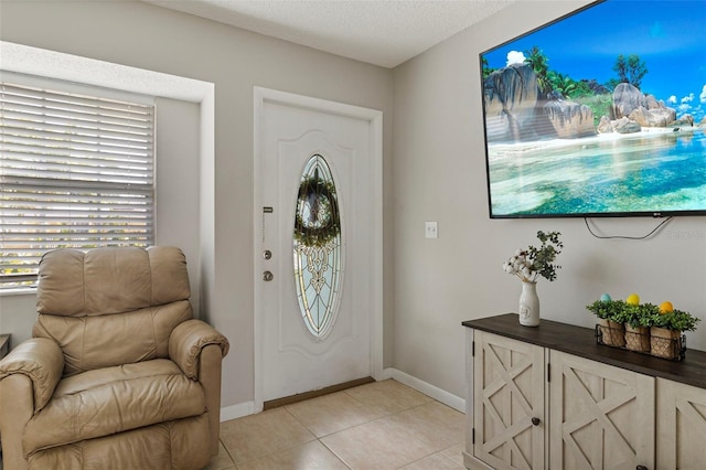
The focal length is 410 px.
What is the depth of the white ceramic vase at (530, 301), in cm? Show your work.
Opposite edges: (529, 281), (529, 326)
Actual span ≈ 22.6 cm
Span in pixels = 326 - 281 = 45 px
Distance from the camera = focal length · actual span / span in pixels = 410 · 22.6 / 45 = 205.9 cm
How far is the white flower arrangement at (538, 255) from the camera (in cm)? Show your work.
Opposite edges: (503, 267), (561, 267)
Actual span ≈ 29.2 cm
Span in pixels = 561 - 503 = 58 px
Distance from the camera = focal length · actual span / span in pixels = 410 · 29.2 / 58 = 206.4 cm
